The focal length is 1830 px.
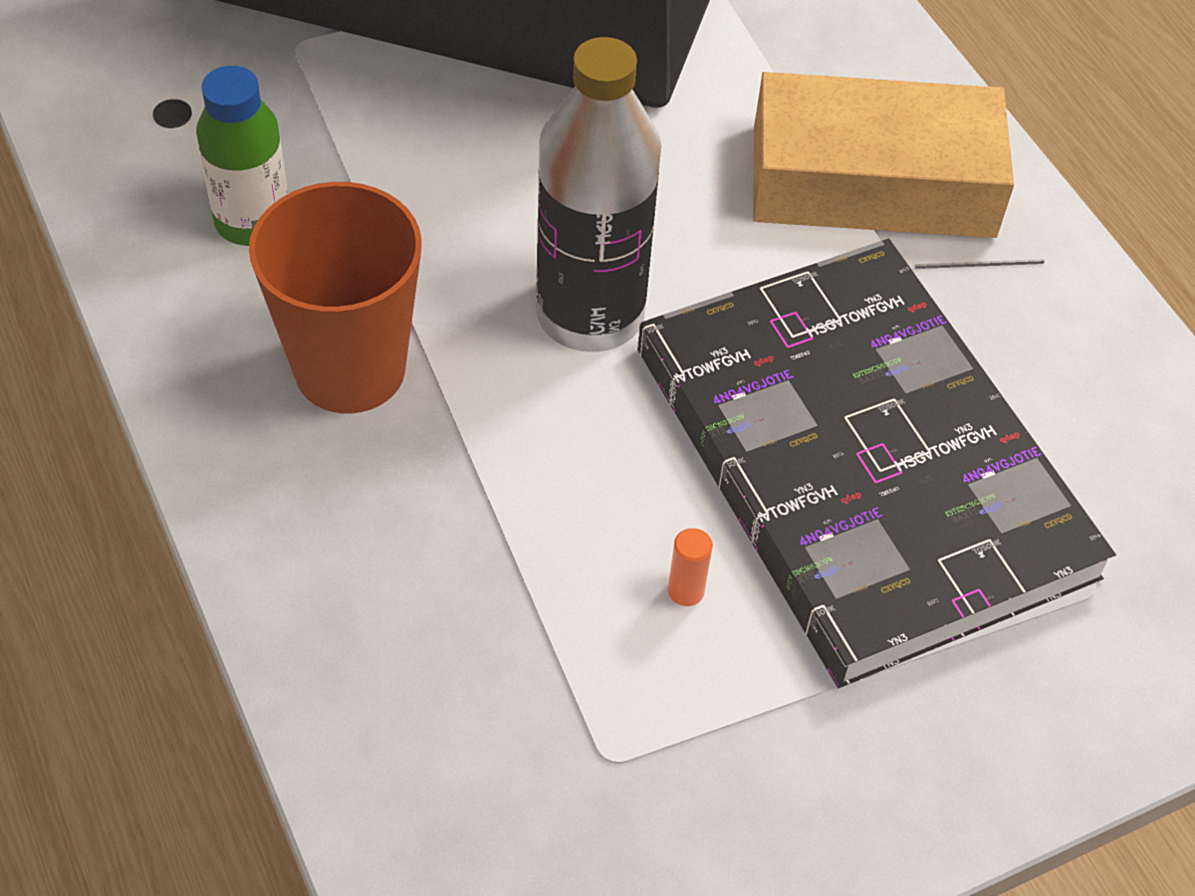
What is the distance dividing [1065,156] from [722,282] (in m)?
1.10

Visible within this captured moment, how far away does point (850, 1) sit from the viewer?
1187 mm

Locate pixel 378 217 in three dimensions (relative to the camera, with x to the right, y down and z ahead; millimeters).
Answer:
(-113, -120, 948)

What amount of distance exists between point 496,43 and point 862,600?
0.43m

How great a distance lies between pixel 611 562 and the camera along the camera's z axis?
0.93 m

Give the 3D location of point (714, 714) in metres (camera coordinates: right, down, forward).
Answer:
(0.057, 0.129, 0.886)

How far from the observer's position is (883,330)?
3.269ft

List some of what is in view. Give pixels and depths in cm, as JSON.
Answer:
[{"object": "cup", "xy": [340, 268], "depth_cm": 98.0}]

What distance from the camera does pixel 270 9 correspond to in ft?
3.77

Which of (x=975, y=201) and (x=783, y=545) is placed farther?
(x=975, y=201)

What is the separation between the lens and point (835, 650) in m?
0.88

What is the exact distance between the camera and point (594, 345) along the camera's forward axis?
3.301 feet

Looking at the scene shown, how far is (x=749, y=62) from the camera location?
1.15m

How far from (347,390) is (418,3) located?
0.27m

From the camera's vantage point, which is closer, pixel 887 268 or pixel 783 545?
pixel 783 545

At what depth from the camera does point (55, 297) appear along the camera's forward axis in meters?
1.85

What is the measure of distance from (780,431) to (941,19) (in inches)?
52.10

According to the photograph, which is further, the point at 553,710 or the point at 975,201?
the point at 975,201
